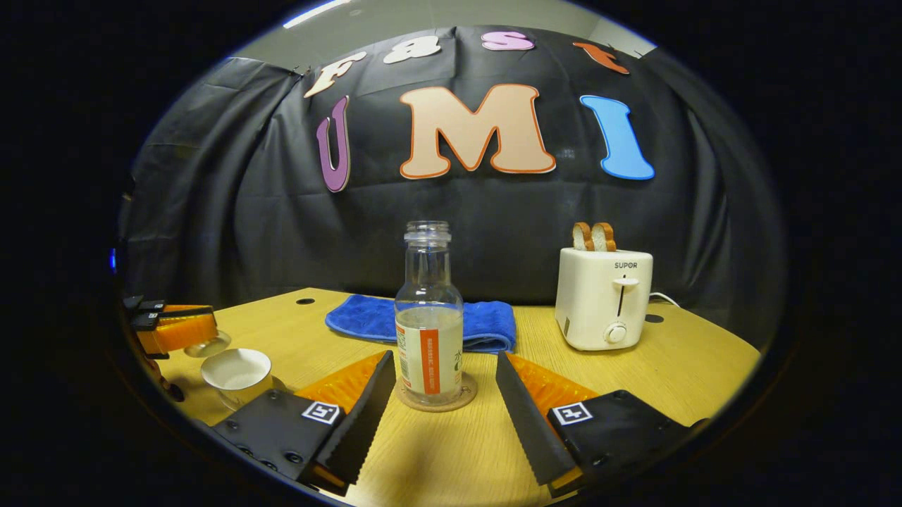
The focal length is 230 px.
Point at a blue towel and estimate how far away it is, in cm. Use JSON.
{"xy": [361, 319], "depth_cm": 36.4}
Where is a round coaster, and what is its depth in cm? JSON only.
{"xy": [468, 382], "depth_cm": 21.6}
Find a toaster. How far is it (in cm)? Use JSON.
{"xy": [602, 277], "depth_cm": 23.5}
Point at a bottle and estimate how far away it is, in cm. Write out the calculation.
Pixel: (427, 300)
Endpoints: (394, 313), (462, 313)
Span in the image = 462 - 394 = 68 px
Actual span ≈ 5.4 cm
Distance = focal length * actual span / span in the image = 230 * 5.4 / 68 = 18.3 cm
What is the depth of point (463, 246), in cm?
50.3
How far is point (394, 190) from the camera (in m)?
0.524
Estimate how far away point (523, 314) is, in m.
0.447
